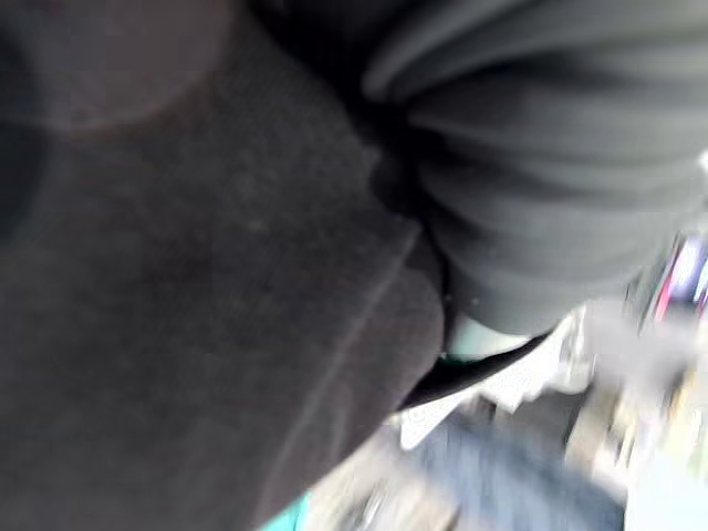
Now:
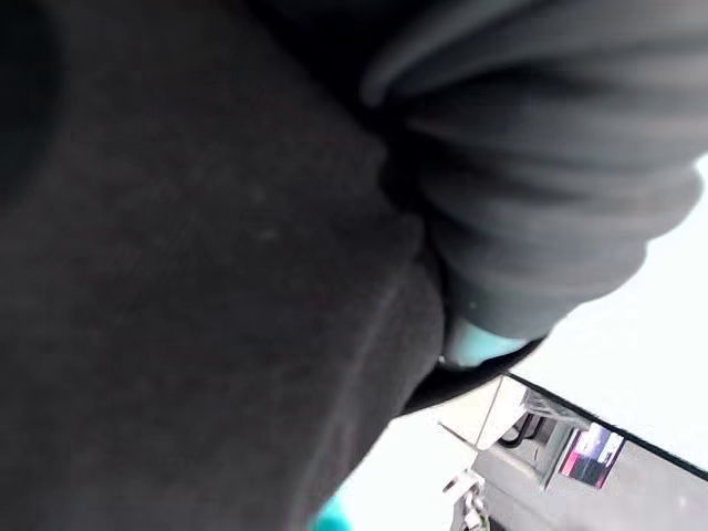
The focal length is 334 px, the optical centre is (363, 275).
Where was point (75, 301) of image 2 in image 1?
on the gripper
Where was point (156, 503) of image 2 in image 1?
on the gripper
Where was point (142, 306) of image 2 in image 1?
on the gripper
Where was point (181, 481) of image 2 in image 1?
on the gripper
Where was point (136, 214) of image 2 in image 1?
on the gripper
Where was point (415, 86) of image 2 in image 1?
on the gripper
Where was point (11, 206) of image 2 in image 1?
on the gripper
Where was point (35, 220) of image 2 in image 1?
on the gripper
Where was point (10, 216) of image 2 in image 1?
on the gripper
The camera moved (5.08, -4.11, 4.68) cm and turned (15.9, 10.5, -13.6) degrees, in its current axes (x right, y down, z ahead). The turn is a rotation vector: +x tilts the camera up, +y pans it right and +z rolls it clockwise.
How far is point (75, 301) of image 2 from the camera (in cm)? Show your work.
In image 1: it moves with the camera, so can't triangulate
Depth by eye ≈ 6.3 cm
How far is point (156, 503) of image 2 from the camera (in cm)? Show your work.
In image 1: it moves with the camera, so can't triangulate
Depth by eye ≈ 6.1 cm
